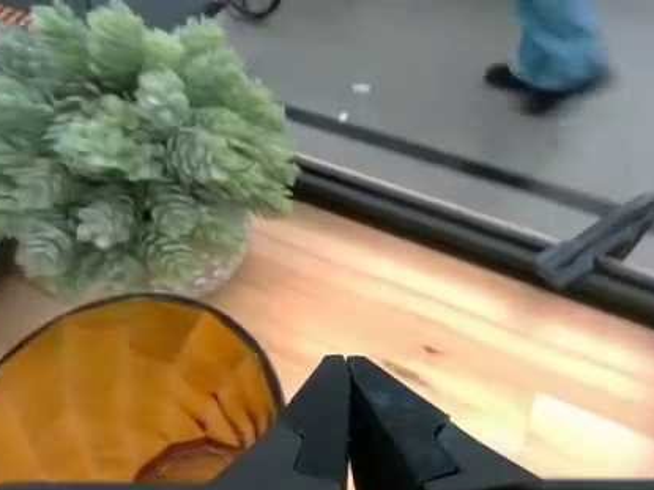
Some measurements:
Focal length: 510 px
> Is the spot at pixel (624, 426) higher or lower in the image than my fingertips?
Lower
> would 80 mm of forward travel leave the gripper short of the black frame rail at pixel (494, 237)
Yes
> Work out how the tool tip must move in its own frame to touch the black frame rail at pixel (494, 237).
101 mm right, then 21 mm down, then 193 mm forward
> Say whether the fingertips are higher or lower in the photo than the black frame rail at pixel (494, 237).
Lower
